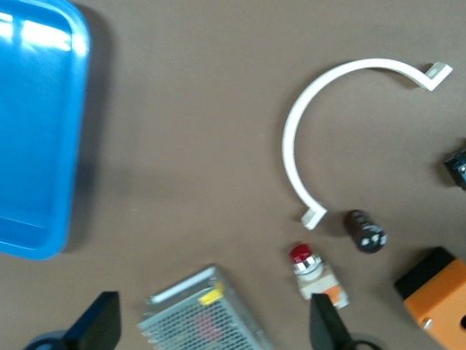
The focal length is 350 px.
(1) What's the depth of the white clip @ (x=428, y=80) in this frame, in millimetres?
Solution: It's about 313 mm away.
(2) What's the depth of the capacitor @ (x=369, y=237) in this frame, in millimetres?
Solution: It's about 331 mm away.
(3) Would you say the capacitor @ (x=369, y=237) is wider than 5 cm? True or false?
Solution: False.
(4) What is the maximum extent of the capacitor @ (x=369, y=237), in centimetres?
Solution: That's around 5.1 cm.
